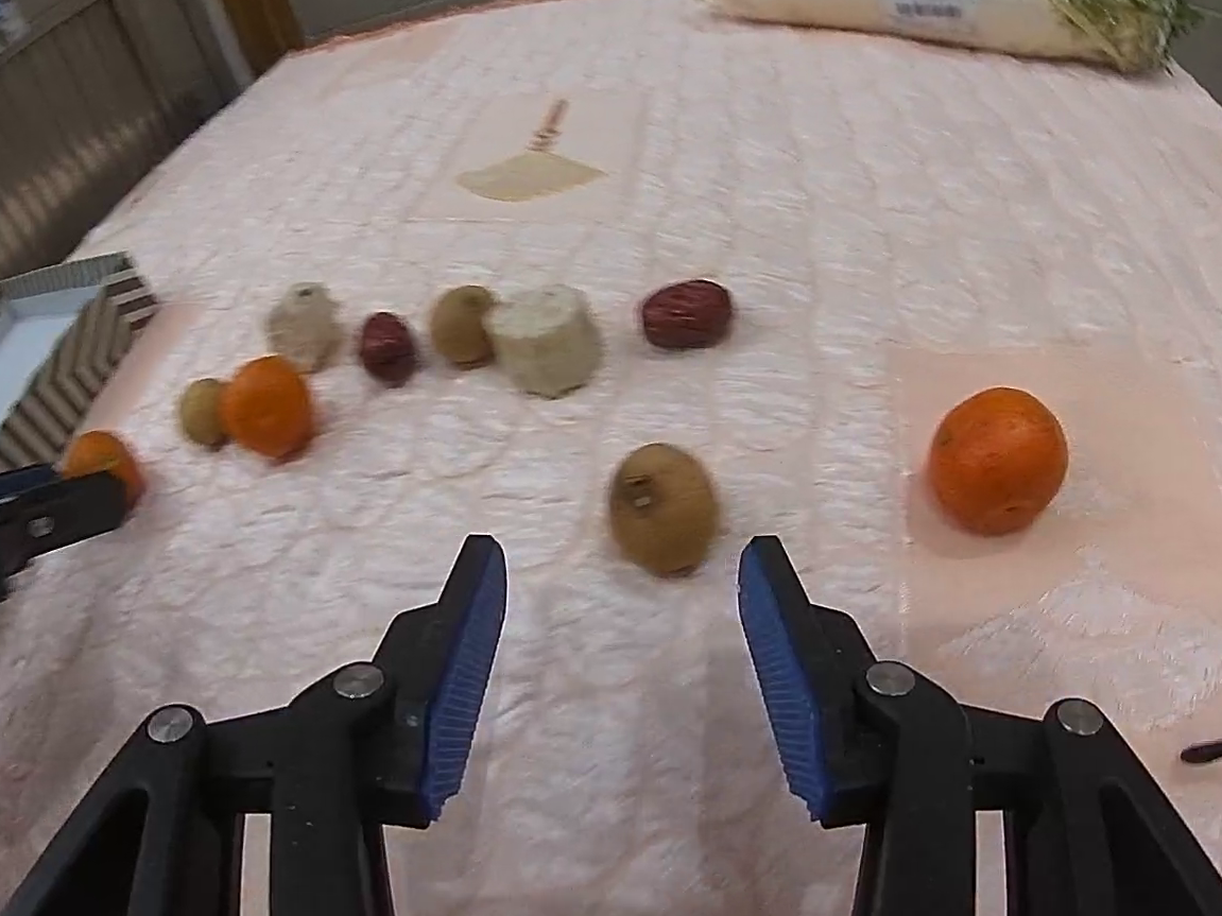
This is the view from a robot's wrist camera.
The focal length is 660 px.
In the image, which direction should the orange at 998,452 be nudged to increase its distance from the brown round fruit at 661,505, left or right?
right

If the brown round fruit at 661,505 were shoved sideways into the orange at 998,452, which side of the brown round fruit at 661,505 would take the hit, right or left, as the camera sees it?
right

